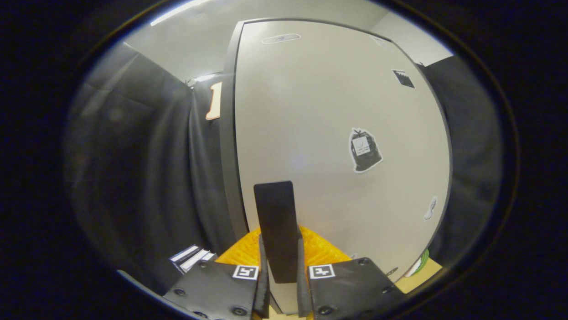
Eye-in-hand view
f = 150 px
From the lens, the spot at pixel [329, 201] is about 14.0 cm away.
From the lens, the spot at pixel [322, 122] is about 14.4 cm away.
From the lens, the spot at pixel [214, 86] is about 68.2 cm away.
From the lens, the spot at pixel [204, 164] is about 59.1 cm away.
